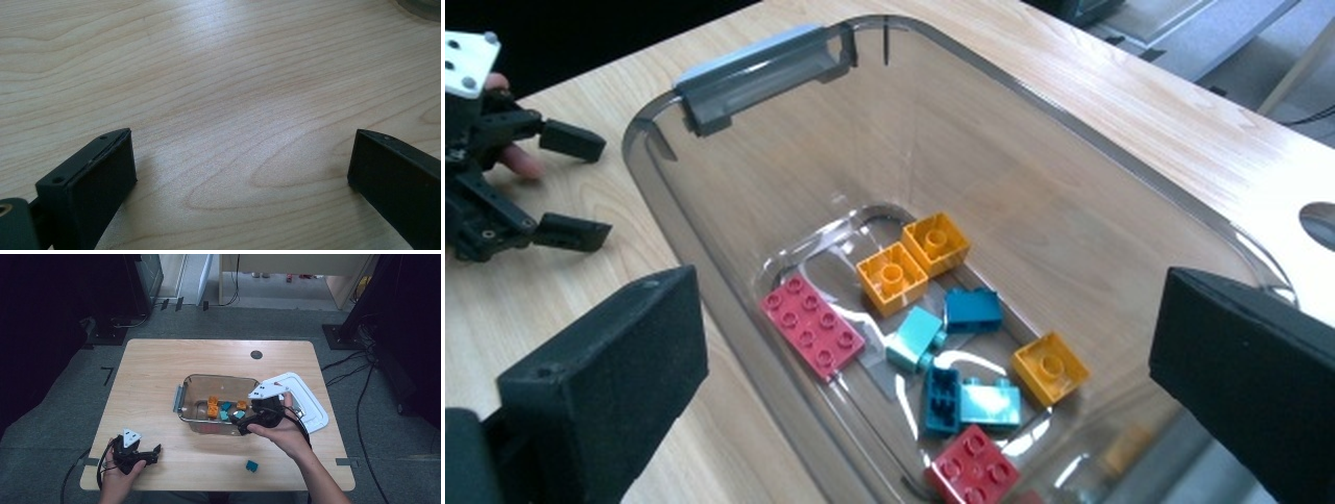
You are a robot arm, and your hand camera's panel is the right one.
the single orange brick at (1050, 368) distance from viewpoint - 0.253 m
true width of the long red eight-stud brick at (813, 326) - 0.030 m
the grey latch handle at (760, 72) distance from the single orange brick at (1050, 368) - 0.221 m
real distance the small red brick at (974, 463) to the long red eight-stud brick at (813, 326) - 0.113 m
